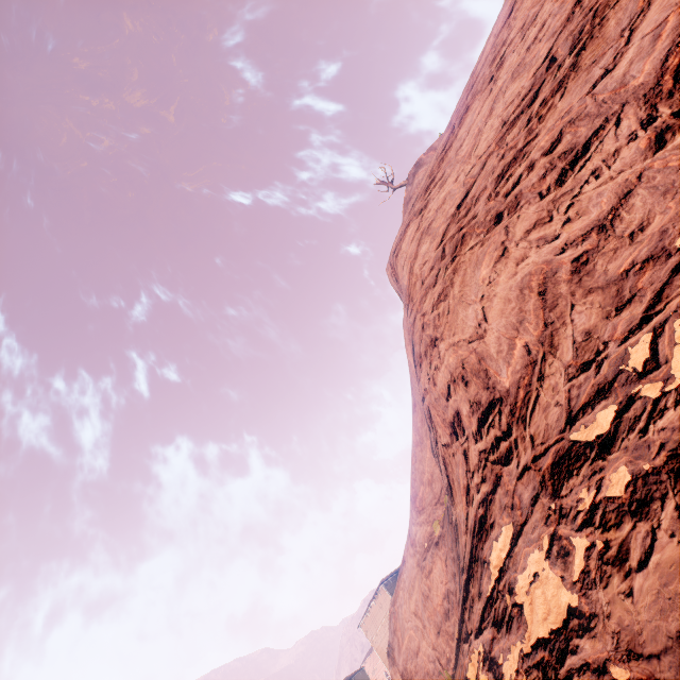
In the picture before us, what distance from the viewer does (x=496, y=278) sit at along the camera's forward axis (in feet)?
14.2

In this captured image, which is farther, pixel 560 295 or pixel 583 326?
pixel 560 295

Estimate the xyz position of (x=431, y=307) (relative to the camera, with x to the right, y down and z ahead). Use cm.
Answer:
(167, -59, 618)

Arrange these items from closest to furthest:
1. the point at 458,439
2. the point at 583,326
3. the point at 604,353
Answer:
the point at 604,353
the point at 583,326
the point at 458,439

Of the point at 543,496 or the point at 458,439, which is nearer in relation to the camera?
the point at 543,496

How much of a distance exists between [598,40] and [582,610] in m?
5.61

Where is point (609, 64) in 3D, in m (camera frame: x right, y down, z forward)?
(2.76, -2.83, 3.48)

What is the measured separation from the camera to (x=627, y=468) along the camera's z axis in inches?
72.2

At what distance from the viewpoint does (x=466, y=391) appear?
4746 mm

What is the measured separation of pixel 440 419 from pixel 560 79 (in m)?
5.06

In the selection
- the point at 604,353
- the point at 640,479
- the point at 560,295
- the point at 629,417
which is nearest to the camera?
the point at 640,479

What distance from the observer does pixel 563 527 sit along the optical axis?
2.19 m

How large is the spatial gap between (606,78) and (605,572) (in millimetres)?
4424

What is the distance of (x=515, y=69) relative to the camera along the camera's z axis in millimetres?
6355

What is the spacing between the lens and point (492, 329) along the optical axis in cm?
429

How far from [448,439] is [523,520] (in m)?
2.64

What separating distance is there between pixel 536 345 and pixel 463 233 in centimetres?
284

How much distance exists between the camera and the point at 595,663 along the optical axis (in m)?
1.52

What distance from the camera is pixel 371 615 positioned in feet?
132

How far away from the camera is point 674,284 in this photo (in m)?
2.11

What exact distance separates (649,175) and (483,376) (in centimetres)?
251

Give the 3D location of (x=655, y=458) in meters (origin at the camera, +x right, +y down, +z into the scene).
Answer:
(1.54, 0.58, 1.66)

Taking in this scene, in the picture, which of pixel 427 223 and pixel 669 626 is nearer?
pixel 669 626
